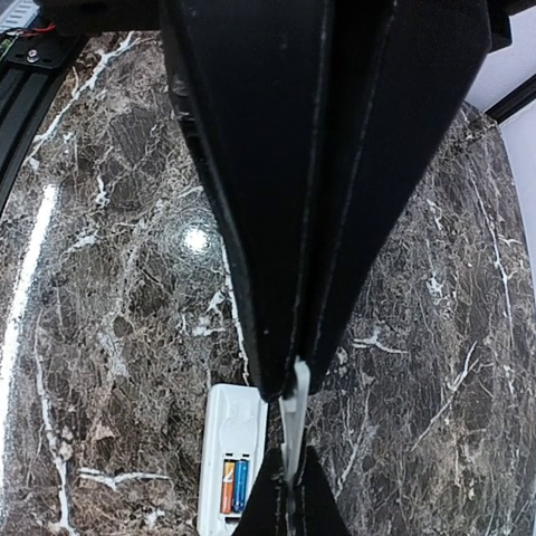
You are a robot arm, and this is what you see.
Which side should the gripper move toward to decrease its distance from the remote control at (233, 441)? left
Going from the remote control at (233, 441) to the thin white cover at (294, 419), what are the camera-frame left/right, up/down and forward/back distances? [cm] right 4.3 cm, up 10.0 cm, back 19.2 cm
